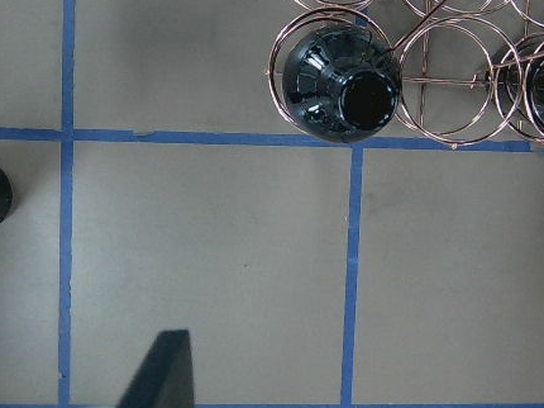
measured fingertip distance to the wine bottle seen at (366,85) (cm) = 11.3
